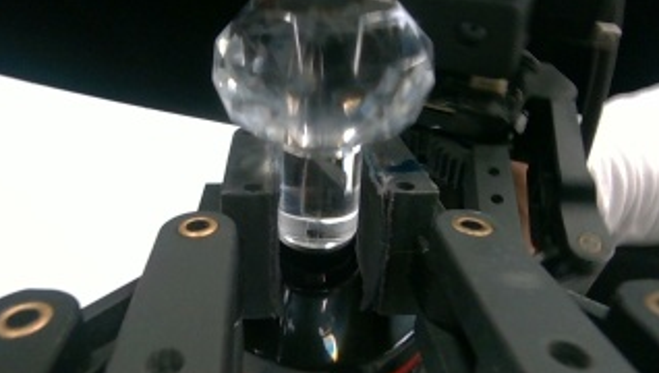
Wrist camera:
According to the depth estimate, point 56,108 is 40.6 centimetres from the camera.
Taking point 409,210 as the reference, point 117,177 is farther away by 24.4 centimetres.
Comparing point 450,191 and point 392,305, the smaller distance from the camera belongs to point 392,305.
